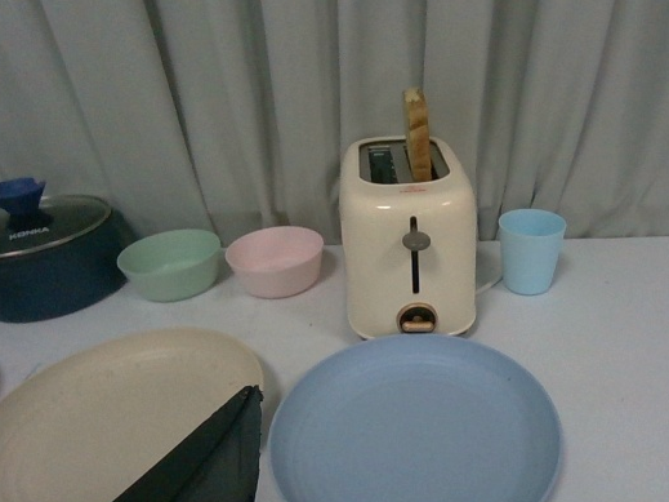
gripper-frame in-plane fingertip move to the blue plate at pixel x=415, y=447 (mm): 3 left and 255 down
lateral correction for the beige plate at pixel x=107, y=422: left
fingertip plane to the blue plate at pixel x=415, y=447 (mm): 209
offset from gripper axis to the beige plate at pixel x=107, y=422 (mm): 270 left and 263 down
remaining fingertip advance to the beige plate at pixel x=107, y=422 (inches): 9
